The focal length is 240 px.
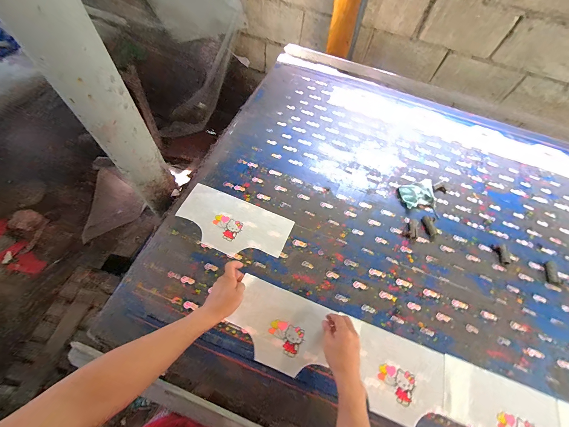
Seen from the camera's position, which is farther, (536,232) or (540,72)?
(540,72)

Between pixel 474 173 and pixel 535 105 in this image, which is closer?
pixel 474 173

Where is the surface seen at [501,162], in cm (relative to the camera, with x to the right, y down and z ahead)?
(80.4, -18.9, 90.4)

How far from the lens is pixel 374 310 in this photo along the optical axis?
62.3cm

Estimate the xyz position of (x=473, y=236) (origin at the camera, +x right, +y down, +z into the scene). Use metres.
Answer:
(0.574, 0.070, 0.743)

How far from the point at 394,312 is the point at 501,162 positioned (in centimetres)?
73.9

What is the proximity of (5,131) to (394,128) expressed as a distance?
5.136ft

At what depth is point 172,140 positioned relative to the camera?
1956 millimetres

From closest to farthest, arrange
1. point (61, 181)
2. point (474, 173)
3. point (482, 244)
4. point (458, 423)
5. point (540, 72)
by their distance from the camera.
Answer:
1. point (458, 423)
2. point (482, 244)
3. point (474, 173)
4. point (540, 72)
5. point (61, 181)

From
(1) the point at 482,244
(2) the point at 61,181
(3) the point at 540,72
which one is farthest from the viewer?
(2) the point at 61,181

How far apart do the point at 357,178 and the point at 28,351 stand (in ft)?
5.99

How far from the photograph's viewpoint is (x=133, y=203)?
161.9 cm

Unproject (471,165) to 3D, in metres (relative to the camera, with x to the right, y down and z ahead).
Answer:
(0.676, -0.174, 0.884)

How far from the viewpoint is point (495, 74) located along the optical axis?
1260mm

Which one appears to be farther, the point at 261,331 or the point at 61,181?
the point at 61,181

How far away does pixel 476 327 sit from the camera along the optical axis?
620 millimetres

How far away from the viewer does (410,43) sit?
1.30 meters

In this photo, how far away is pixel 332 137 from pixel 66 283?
1653 millimetres

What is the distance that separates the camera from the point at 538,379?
0.57 meters

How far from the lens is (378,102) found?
1020 mm

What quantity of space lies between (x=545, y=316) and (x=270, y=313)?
718mm

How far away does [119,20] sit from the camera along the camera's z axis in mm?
1205

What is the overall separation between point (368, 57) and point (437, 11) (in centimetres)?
35.4
